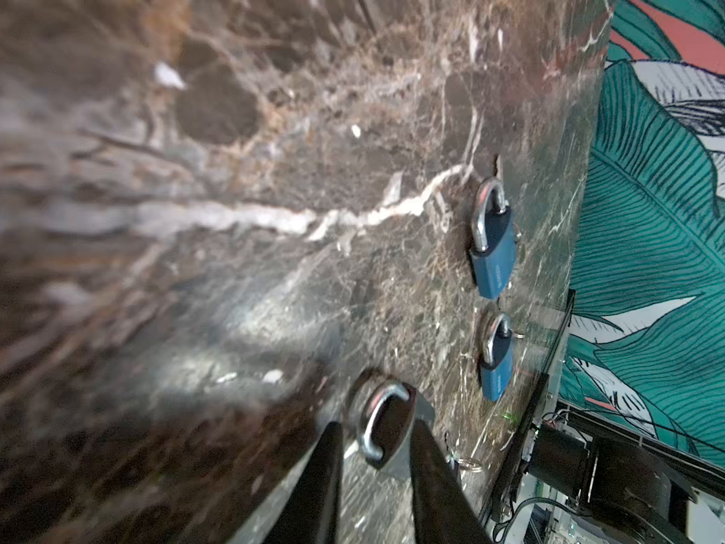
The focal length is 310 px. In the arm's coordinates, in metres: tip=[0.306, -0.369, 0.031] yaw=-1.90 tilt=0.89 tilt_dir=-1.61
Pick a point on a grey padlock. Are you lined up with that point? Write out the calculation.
Grey padlock: pixel (389, 405)
Where the gripper would land, going straight down: (335, 415)
Error right in the image ≈ 0.024 m
Error up in the image ≈ -0.009 m (measured in the arm's xy plane; from this camera angle, the point appears above the landing spot)
Image right, in the arm's axes = (cos(yaw), sin(yaw)) = (cos(-1.90), sin(-1.90)) = (-0.323, -0.946)
Image up, in the arm's axes = (-sin(yaw), cos(yaw)) = (0.946, -0.323)
Move = error right * image right + error up * image up = 0.024 * (-0.323, -0.946) + (-0.009) * (0.946, -0.323) = (-0.016, -0.020) m
New position = tip + move = (0.306, -0.369) + (-0.016, -0.020) = (0.290, -0.389) m
Length of the move = sqrt((-0.016)^2 + (-0.020)^2) = 0.026 m
Lined up (within 0.02 m)? 0.026 >= 0.02, so no
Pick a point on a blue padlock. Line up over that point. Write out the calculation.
Blue padlock: pixel (491, 252)
Where the gripper would land, going straight down: (335, 415)
Error right in the image ≈ 0.094 m
Error up in the image ≈ 0.040 m
Image right, in the arm's axes = (cos(yaw), sin(yaw)) = (cos(-1.90), sin(-1.90)) = (-0.323, -0.946)
Image up, in the arm's axes = (-sin(yaw), cos(yaw)) = (0.946, -0.323)
Move = error right * image right + error up * image up = 0.094 * (-0.323, -0.946) + 0.040 * (0.946, -0.323) = (0.007, -0.102) m
New position = tip + move = (0.306, -0.369) + (0.007, -0.102) = (0.313, -0.471) m
Length of the move = sqrt(0.007^2 + (-0.102)^2) = 0.102 m
Lined up already (within 0.02 m)? 0.102 >= 0.02, so no
